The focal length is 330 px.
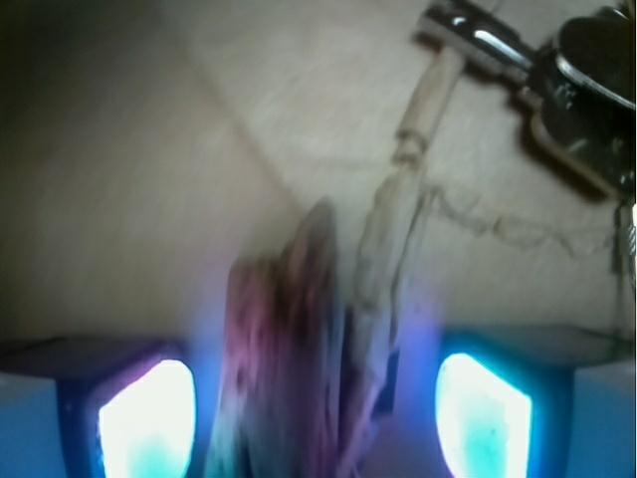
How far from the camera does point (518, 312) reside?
61 millimetres

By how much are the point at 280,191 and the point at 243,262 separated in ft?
0.053

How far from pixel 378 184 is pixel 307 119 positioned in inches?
0.75

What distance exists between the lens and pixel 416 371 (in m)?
0.064

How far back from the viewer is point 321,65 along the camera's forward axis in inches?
2.48

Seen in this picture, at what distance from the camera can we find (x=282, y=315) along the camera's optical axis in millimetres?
64

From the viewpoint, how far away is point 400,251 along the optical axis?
63 mm

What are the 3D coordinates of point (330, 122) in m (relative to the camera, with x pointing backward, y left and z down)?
(-0.063, -0.005, -0.023)

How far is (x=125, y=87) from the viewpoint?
0.222 feet

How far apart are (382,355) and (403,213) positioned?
0.028 meters

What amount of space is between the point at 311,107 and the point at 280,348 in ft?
0.156

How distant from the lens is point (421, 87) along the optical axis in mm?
61

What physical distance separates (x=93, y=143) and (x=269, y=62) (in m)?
0.042

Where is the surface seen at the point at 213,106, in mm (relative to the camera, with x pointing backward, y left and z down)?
(-66, 18, -28)

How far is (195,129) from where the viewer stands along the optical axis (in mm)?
66

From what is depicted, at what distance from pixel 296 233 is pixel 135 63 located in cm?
5.0

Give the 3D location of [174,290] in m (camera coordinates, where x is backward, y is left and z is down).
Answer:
(-0.068, 0.027, 0.010)

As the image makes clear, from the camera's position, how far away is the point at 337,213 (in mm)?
64
